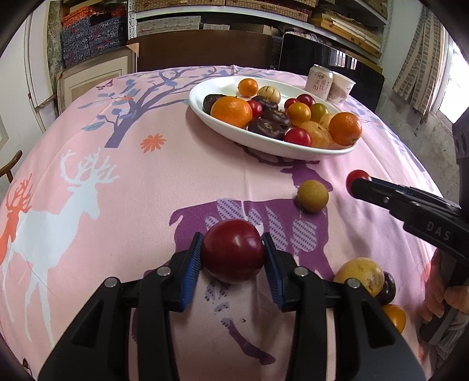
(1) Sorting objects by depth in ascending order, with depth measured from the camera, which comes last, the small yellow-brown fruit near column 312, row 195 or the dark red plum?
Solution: the small yellow-brown fruit
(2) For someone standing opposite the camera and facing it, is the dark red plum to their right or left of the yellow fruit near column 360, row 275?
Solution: right
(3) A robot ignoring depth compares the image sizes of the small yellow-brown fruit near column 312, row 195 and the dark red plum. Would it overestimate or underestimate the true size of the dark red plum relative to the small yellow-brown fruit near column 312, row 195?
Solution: overestimate
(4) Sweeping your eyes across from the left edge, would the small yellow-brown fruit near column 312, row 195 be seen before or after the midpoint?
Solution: after
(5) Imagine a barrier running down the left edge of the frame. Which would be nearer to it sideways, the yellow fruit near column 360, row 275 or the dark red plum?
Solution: the dark red plum
